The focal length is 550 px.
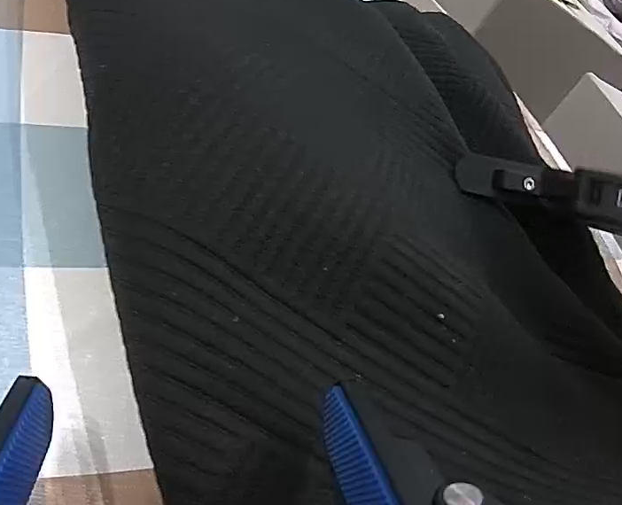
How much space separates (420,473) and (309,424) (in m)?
0.062

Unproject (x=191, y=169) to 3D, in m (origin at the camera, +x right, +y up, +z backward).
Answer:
(-0.036, 0.026, -0.164)

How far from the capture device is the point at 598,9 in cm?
181.9

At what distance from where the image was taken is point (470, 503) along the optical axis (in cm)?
7.9

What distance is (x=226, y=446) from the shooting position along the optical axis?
0.450 feet

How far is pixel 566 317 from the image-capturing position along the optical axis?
0.750 feet

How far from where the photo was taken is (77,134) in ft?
0.695

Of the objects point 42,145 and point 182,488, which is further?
point 42,145

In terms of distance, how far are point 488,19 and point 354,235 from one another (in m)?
0.872

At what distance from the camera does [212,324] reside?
5.79 inches

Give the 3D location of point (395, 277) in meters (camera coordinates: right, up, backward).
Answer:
(0.028, -0.008, -0.181)

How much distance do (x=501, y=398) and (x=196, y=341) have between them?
119 millimetres

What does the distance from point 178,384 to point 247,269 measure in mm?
39

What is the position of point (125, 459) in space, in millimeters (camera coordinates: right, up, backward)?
(-54, -64, -152)

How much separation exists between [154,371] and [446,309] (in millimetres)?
102

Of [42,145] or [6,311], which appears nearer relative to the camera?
[6,311]

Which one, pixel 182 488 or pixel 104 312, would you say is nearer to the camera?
pixel 182 488

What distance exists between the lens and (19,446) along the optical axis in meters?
0.088

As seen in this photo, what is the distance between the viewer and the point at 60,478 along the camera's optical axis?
137 millimetres

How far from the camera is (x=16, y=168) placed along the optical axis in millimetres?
187

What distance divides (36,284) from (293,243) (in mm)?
87
